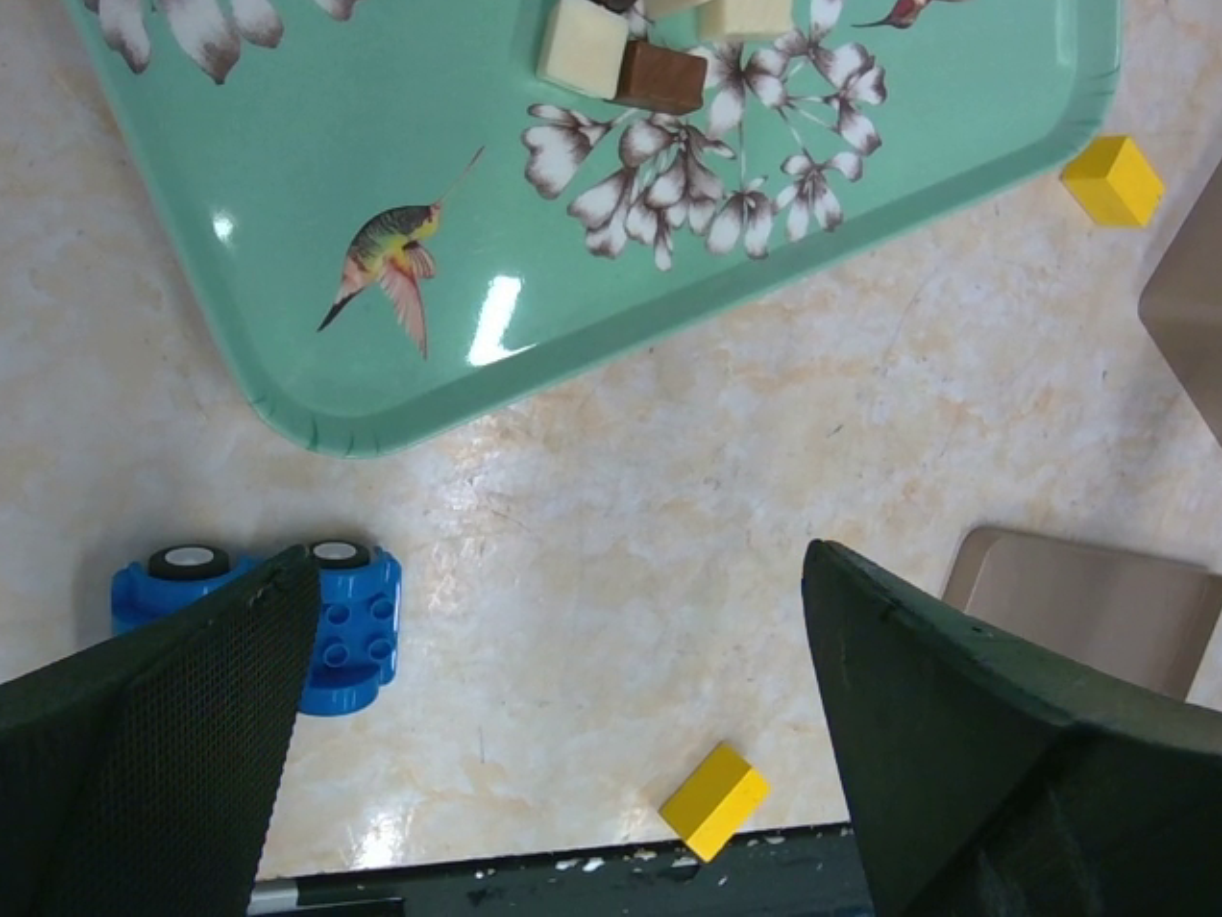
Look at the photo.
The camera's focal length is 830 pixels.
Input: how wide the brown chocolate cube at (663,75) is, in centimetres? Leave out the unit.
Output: 2.1
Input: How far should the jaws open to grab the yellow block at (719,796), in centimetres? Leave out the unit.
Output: 3.3
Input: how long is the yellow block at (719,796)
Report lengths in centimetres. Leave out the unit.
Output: 4.9
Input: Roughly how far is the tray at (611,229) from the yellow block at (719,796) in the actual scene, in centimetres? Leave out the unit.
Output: 28.1
